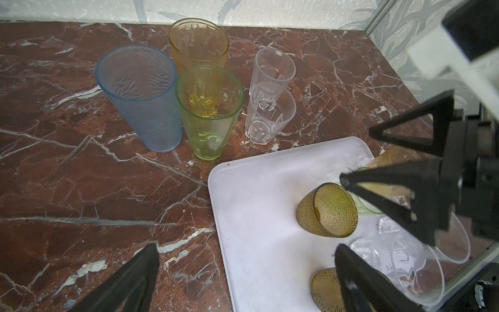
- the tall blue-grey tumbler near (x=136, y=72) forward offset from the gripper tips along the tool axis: 19.8 centimeters
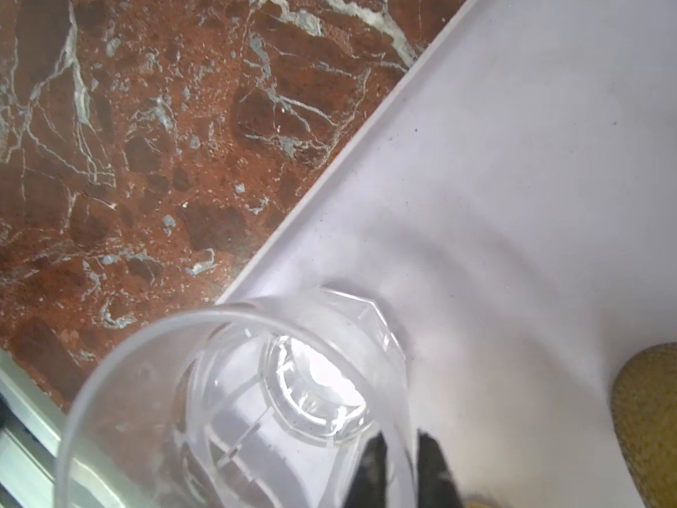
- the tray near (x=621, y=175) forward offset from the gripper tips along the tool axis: 9.3 centimeters
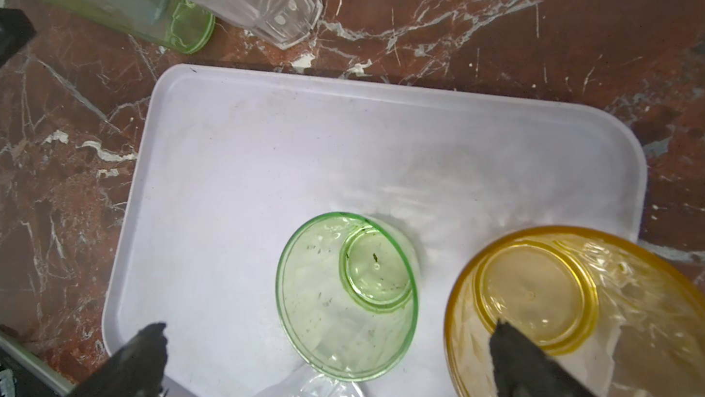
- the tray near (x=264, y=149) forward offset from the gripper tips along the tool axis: 19.0 centimeters
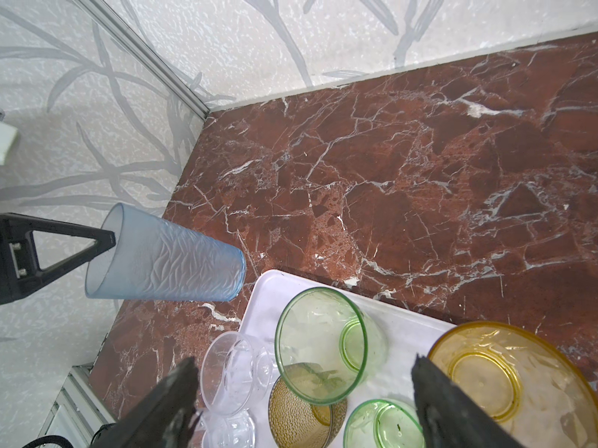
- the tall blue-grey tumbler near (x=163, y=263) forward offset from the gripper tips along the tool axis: 13.7 centimeters
